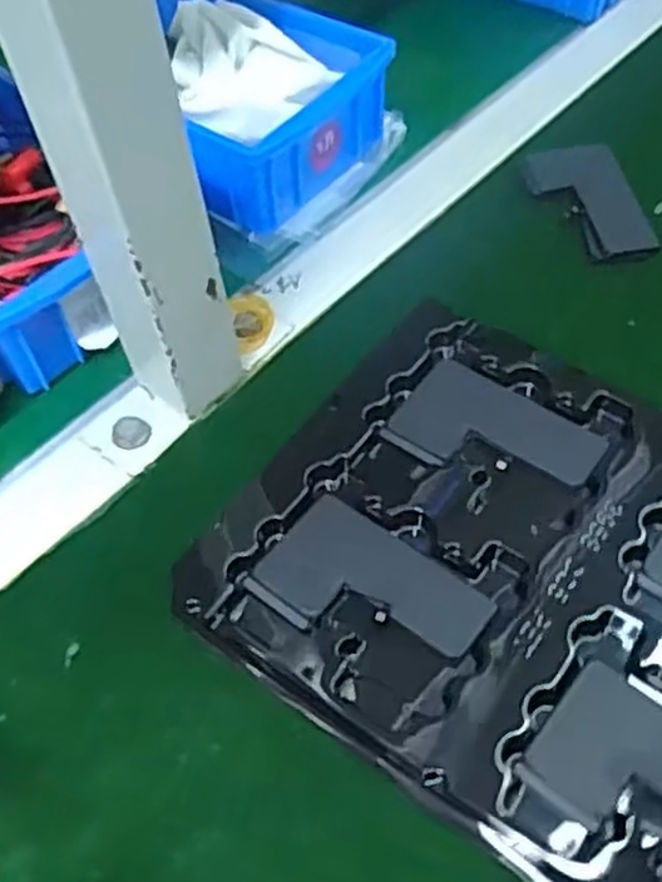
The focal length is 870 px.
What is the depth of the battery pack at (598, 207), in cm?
51.7
